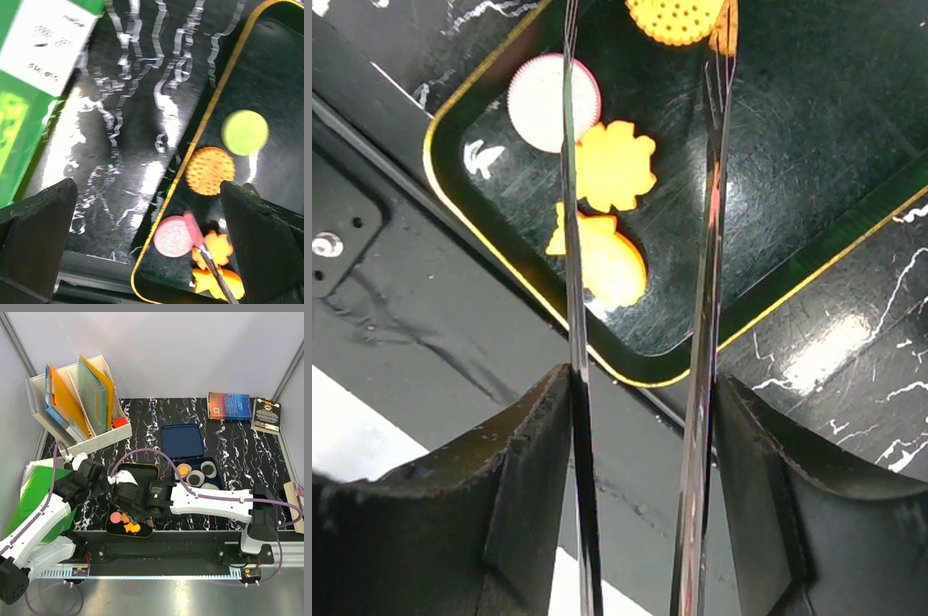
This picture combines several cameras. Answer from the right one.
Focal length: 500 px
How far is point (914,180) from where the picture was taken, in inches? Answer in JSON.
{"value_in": 9.6}
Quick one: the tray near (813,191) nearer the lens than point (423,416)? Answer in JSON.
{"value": true}
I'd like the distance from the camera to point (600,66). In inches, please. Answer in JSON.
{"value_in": 9.8}
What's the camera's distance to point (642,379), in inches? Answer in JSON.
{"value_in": 11.0}
